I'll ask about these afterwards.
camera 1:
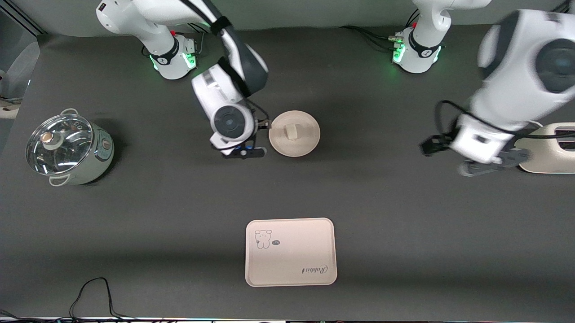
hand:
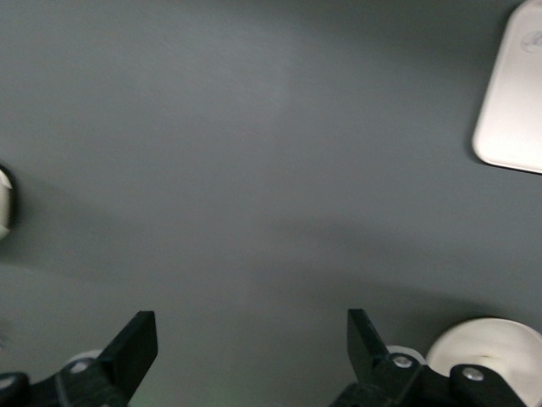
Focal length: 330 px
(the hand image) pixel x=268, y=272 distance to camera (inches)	21
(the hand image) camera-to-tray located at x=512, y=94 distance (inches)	18
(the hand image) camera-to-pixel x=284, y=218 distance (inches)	21
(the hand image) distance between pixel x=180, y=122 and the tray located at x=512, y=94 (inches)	19
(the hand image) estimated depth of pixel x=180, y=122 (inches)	20
